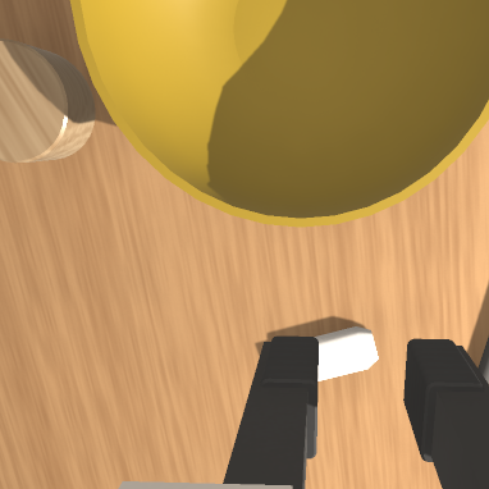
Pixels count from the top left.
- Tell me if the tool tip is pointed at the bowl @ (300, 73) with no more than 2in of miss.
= nope
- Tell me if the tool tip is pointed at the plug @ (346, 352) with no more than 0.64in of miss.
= nope
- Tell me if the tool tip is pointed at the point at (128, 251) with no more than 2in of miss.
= nope
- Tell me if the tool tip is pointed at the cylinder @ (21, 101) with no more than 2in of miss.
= nope
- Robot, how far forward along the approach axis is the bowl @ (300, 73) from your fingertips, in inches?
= 4.0
